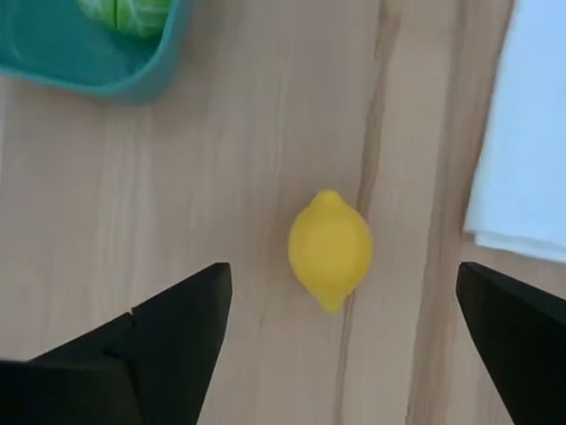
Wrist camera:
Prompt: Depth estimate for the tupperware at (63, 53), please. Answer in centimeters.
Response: Maybe 20.0 cm.

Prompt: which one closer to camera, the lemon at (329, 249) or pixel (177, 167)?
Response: The nearer one is the lemon at (329, 249).

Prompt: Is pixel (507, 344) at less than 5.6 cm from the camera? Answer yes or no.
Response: no

